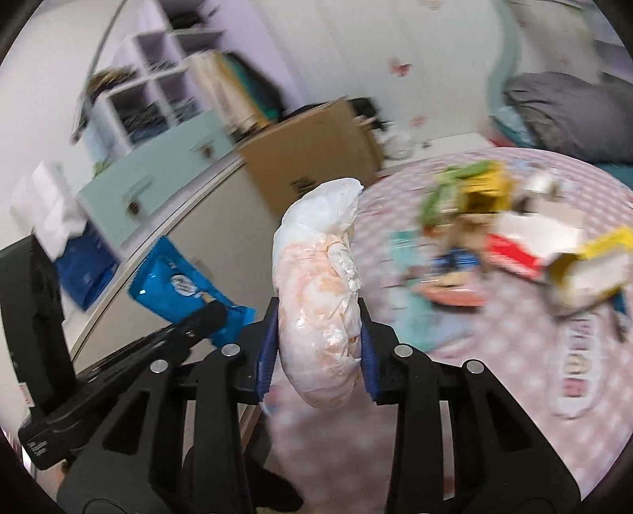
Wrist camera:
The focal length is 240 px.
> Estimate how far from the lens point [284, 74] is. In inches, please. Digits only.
47.9
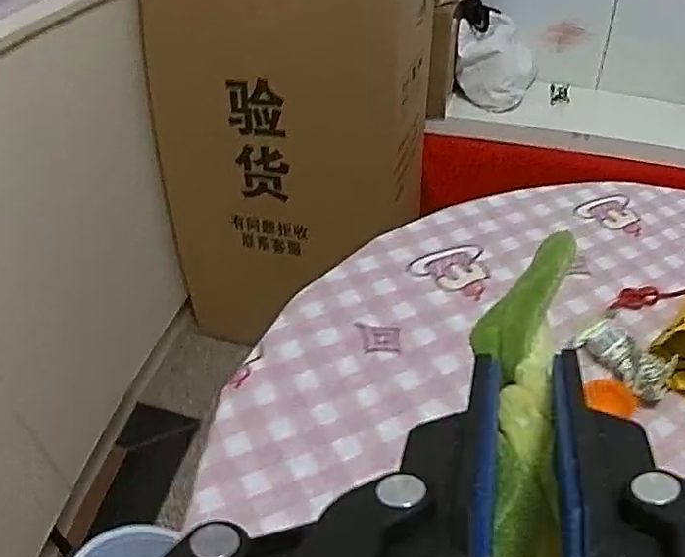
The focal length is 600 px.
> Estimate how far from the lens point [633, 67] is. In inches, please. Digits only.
53.3
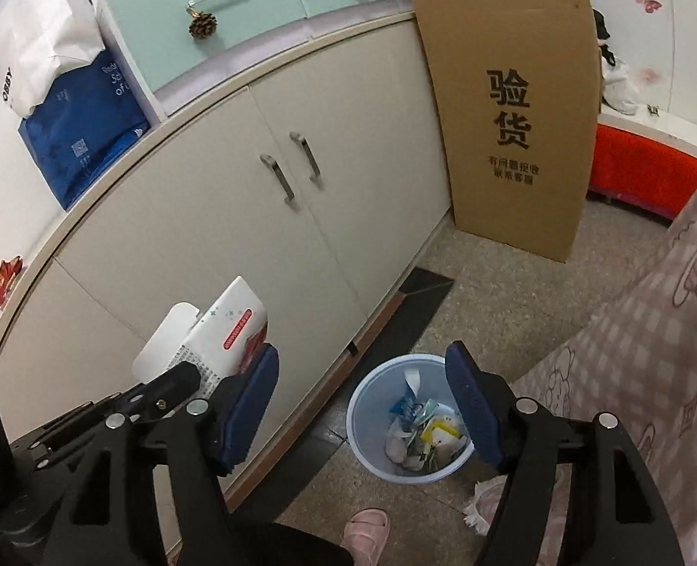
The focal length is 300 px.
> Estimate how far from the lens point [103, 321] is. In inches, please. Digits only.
13.1
